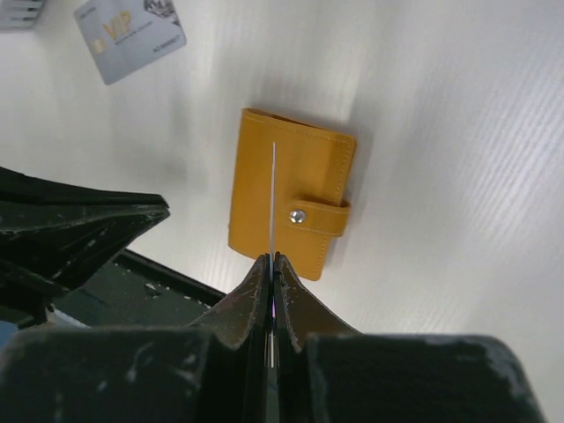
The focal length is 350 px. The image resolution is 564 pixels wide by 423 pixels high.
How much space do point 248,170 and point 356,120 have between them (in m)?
0.076

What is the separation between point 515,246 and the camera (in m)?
0.198

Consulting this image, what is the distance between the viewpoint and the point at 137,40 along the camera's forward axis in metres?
0.239

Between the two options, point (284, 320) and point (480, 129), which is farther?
point (480, 129)

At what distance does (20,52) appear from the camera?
0.287 m

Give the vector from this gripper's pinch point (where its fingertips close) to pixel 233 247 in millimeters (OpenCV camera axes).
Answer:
(-32, 4, 112)

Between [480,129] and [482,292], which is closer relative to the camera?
[480,129]

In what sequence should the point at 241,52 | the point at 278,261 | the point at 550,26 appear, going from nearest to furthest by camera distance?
the point at 278,261, the point at 550,26, the point at 241,52

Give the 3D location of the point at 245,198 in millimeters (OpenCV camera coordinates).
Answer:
(-25, -11, 239)

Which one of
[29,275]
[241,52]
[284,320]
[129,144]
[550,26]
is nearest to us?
[284,320]

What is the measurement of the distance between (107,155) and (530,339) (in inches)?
13.57

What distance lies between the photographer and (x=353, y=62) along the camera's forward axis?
0.632 ft

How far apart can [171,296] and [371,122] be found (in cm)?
24.8

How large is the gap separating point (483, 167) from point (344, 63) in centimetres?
9.7

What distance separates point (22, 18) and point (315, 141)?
0.795ft

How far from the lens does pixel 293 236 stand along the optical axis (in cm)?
23.2

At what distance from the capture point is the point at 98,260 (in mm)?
227

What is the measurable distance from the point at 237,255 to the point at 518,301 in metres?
0.197

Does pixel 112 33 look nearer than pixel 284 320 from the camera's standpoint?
No

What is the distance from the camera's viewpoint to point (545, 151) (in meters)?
0.174

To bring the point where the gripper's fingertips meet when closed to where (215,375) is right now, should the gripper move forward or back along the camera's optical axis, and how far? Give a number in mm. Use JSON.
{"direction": "back", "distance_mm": 117}

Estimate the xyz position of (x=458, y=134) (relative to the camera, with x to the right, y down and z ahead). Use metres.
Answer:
(0.096, -0.044, 0.187)

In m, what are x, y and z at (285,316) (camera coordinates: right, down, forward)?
(0.001, 0.024, 0.082)

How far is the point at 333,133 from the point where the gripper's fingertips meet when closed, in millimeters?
89

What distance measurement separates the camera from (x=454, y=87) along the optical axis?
0.587ft

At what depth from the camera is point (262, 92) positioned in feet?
0.723

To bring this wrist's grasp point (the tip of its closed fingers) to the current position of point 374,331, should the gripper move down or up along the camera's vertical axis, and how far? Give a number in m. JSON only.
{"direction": "down", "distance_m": 0.069}
